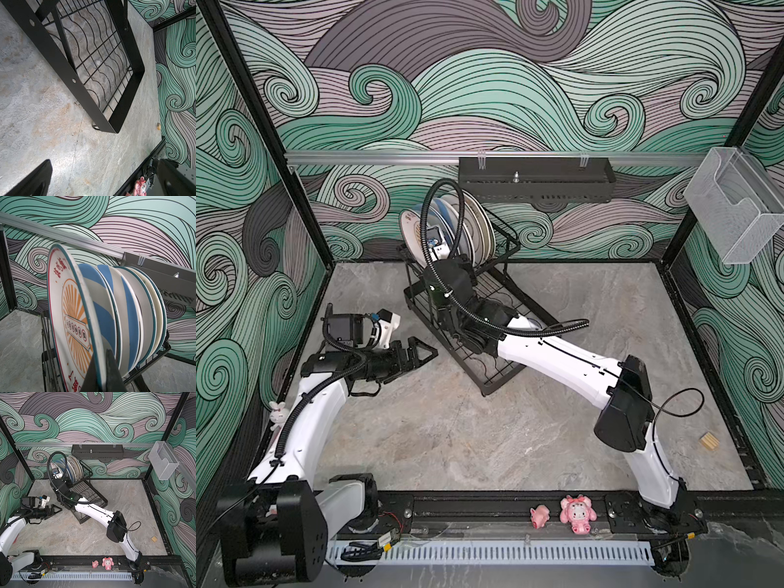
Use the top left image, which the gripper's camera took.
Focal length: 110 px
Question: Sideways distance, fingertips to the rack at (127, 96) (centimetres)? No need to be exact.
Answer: About 8 centimetres to the right.

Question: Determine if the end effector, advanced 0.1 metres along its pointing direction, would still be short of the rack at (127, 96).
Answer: Yes

